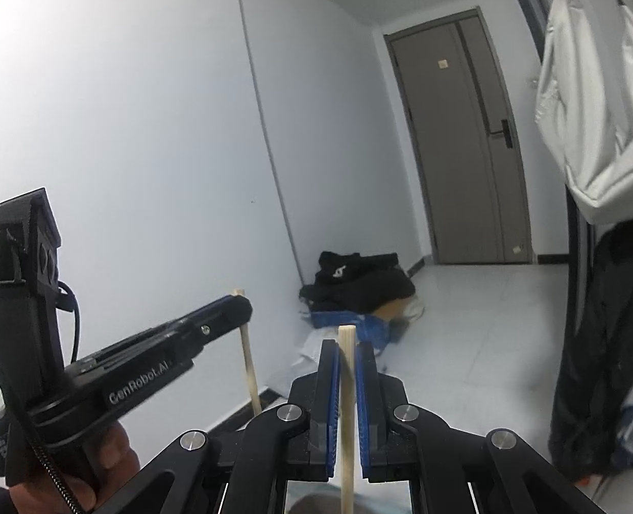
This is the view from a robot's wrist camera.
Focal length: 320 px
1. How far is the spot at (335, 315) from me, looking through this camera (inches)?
Approx. 54.4 in
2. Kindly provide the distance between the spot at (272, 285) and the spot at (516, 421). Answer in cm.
Approx. 111.7 cm
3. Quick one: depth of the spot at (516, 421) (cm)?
Approx. 78.8 cm
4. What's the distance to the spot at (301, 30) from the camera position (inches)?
Approx. 61.0 in
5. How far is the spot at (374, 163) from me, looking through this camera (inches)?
Approx. 81.2 in
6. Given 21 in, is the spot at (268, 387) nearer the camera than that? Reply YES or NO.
NO
